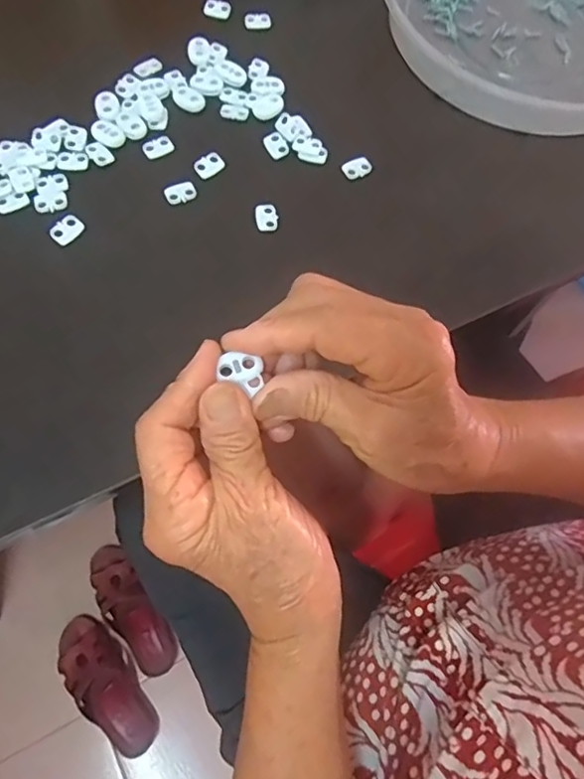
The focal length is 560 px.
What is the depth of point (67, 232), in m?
0.331
